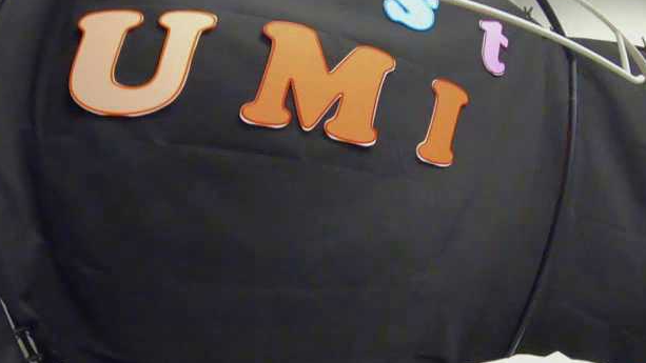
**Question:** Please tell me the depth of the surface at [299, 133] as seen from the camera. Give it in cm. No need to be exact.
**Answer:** Approximately 75 cm

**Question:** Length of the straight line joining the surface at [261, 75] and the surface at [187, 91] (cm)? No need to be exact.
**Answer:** Approximately 17 cm

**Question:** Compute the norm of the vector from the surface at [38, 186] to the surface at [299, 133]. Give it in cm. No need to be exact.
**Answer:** Approximately 63 cm

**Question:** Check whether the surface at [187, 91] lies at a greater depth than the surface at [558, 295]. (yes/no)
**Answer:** No

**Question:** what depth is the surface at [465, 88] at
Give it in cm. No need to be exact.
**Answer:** Approximately 84 cm

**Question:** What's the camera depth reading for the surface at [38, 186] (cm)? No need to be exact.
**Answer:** Approximately 58 cm

